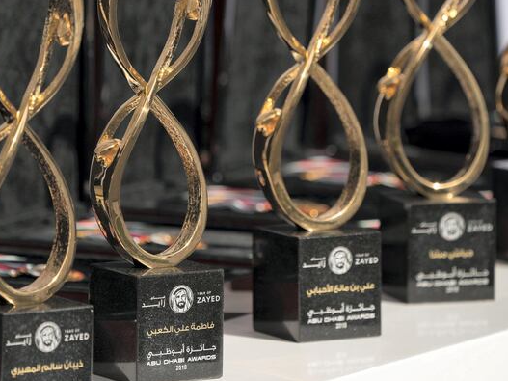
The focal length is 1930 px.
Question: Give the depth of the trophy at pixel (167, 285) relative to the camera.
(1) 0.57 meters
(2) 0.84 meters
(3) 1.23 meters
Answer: (3) 1.23 meters

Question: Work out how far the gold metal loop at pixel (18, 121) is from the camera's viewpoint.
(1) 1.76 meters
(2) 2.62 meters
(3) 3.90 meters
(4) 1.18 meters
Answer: (4) 1.18 meters

